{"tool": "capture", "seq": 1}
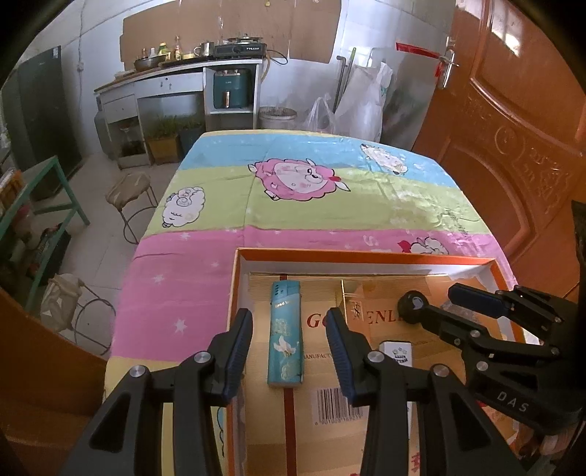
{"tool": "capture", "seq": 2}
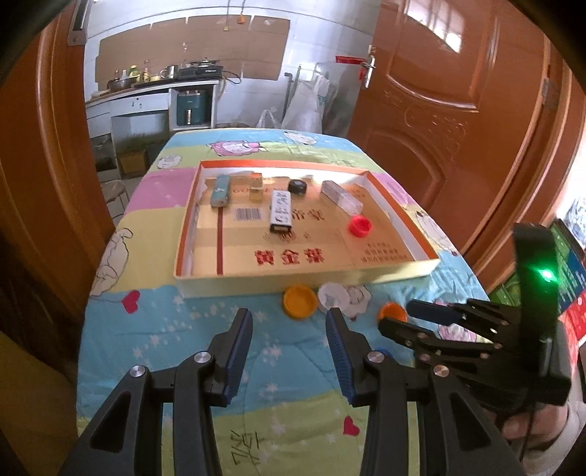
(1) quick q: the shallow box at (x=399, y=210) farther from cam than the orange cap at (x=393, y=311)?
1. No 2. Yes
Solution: 2
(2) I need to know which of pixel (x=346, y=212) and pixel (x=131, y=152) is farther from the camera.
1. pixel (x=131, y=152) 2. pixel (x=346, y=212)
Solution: 1
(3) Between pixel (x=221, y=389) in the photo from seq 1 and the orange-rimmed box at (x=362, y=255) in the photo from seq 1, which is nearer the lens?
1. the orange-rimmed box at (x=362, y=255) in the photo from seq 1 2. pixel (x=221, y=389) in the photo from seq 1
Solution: 2
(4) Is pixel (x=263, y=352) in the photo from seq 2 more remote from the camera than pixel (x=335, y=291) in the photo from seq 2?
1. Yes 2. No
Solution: 2
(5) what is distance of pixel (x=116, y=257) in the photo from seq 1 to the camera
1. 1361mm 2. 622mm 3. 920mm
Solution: 3
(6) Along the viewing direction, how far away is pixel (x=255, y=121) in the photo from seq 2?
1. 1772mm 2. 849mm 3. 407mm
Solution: 1
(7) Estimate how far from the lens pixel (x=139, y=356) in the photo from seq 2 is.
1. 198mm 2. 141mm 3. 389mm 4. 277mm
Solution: 2
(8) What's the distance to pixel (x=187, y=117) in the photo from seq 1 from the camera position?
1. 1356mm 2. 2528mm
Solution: 1
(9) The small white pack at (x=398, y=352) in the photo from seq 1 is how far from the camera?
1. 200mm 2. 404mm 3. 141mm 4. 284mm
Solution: 3
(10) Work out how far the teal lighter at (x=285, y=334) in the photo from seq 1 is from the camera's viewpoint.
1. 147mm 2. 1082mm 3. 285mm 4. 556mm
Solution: 1
